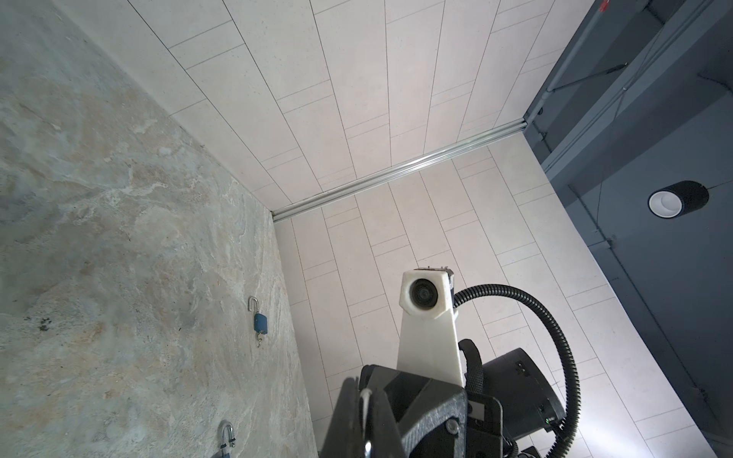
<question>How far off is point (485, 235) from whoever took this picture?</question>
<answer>33.1 in</answer>
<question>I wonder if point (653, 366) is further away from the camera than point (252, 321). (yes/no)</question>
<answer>yes</answer>
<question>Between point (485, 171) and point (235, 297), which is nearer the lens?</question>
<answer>point (235, 297)</answer>
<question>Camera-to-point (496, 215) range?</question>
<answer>33.5 in</answer>
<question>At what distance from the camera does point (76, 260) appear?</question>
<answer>10.6 in</answer>
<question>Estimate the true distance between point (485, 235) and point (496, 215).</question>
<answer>3.0 in</answer>
